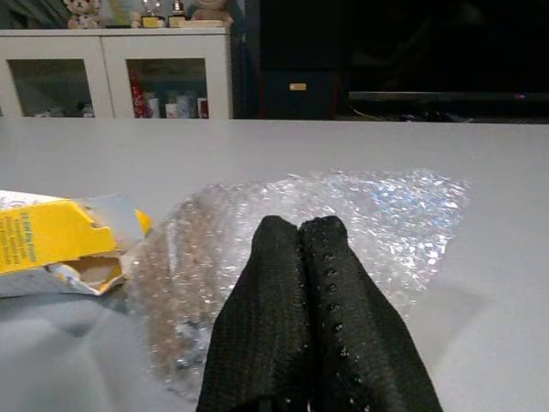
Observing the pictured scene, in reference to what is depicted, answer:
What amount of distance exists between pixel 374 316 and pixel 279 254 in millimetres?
23

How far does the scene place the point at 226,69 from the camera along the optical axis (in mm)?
1063

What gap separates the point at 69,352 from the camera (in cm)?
18.5

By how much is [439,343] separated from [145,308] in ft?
0.48

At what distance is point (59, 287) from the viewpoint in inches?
8.66

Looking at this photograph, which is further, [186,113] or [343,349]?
[186,113]

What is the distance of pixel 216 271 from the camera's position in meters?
0.16

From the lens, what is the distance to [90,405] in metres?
0.16

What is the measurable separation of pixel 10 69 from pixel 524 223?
52.39 inches

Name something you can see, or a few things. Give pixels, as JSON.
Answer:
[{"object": "bubble wrap", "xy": [345, 216]}]

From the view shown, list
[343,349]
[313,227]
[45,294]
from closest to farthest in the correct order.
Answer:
[343,349] → [313,227] → [45,294]

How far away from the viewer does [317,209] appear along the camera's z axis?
160mm

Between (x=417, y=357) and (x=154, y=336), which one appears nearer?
(x=417, y=357)

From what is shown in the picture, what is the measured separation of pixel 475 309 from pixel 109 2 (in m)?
1.46

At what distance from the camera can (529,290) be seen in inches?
8.98

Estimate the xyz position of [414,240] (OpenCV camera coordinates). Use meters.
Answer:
(0.055, 0.013, 0.145)

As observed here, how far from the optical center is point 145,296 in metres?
0.17

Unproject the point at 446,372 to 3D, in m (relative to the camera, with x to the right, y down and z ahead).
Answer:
(0.079, 0.076, 0.172)
